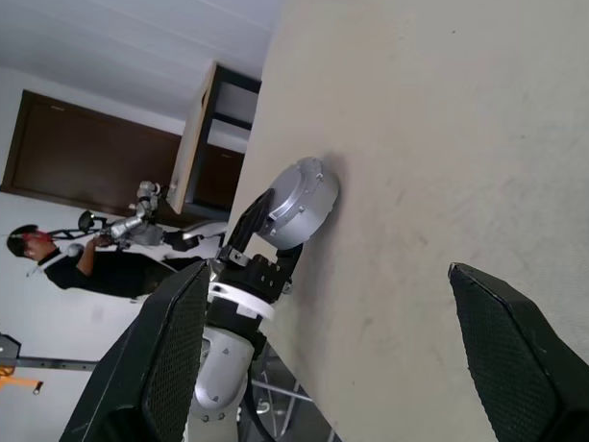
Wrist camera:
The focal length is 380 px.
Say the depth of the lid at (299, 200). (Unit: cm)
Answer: 32.4
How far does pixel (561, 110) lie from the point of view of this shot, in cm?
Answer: 17.0
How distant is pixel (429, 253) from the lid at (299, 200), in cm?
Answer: 12.8
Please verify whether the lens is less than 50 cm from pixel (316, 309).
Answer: yes
